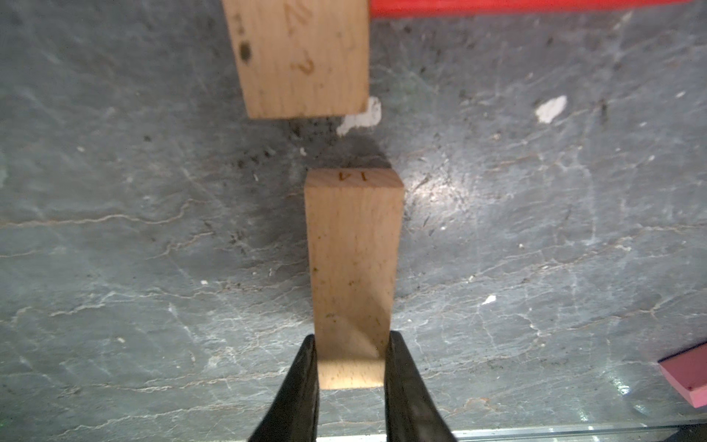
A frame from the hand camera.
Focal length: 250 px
Question: Please tell me whether the surface at x=113, y=338 or the stem brick at x=302, y=57 is farther from the camera.
Answer: the surface at x=113, y=338

Question: Which is further into the scene, the surface at x=83, y=411 or the surface at x=167, y=284?
Answer: the surface at x=83, y=411

Question: The surface at x=256, y=269 is how far from the camera in mm? A rough figure will do.
Answer: 89 mm

